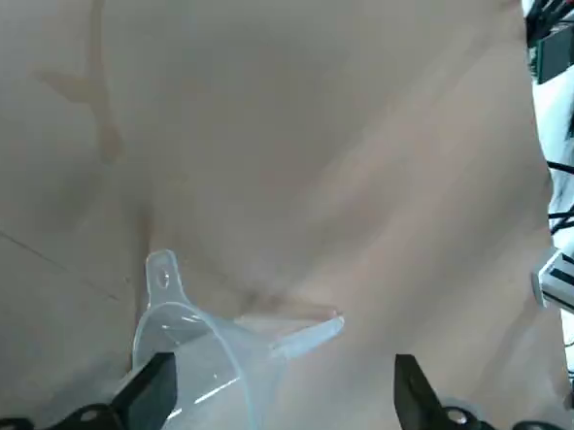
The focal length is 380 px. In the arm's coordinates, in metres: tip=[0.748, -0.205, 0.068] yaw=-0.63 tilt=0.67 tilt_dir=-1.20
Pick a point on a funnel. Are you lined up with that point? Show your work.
Funnel: pixel (229, 366)
Going straight down, the gripper lands at: (227, 285)
Offset right in the picture ≈ -0.005 m
Offset up in the picture ≈ -0.056 m
Picture right, in the arm's axes = (cos(yaw), sin(yaw)) = (cos(-0.63), sin(-0.63)) = (0.808, -0.589)
Picture up, in the arm's axes = (-sin(yaw), cos(yaw)) = (0.589, 0.808)
Move = offset right · picture right + offset up · picture up = -0.005 · (0.808, -0.589) + (-0.056) · (0.589, 0.808) = (-0.037, -0.042) m
Goal = tip + move = (0.748, -0.205) + (-0.037, -0.042) = (0.711, -0.247) m
Distance to move = √((-0.037)² + (-0.042)²) = 0.056 m
Lined up (within 0.02 m)? 0.056 ≥ 0.02, so no
